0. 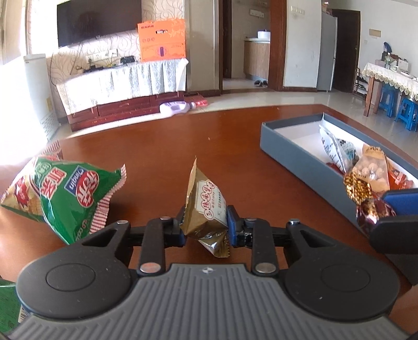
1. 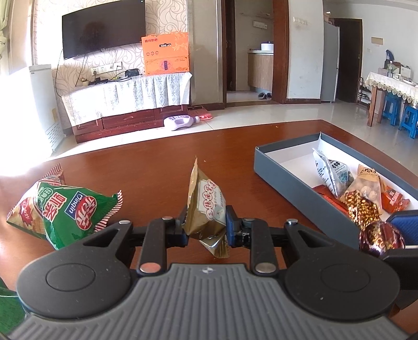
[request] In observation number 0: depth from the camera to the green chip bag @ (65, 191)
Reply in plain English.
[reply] In camera coordinates, the green chip bag @ (65, 191) has a depth of 135 mm.
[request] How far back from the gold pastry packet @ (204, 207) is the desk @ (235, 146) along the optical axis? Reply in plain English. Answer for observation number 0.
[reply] Taking the gold pastry packet @ (204, 207) as the reference, the desk @ (235, 146) is farther away by 181 mm.
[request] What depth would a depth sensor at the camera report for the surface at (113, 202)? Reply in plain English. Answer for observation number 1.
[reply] The surface at (113, 202) sits 205 mm from the camera.
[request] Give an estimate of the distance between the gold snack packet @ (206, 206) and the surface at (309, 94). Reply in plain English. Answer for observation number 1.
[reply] distance from the gold snack packet @ (206, 206) to the surface at (309, 94) is roughly 3266 mm
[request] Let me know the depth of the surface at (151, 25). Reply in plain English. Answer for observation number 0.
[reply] From where the picture was taken, the surface at (151, 25) is about 1278 mm away.
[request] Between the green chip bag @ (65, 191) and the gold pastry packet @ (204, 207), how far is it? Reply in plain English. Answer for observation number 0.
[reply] The gold pastry packet @ (204, 207) and the green chip bag @ (65, 191) are 122 mm apart.
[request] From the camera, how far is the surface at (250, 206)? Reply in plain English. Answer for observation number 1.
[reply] The camera sees the surface at (250, 206) at a depth of 238 mm.
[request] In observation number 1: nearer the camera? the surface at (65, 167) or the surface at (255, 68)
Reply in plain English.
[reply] Depth-wise, of the surface at (65, 167) and the surface at (255, 68), the nearer is the surface at (65, 167).
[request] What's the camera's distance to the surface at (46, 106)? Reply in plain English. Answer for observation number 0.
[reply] From the look of it, the surface at (46, 106) is 1351 mm from the camera.
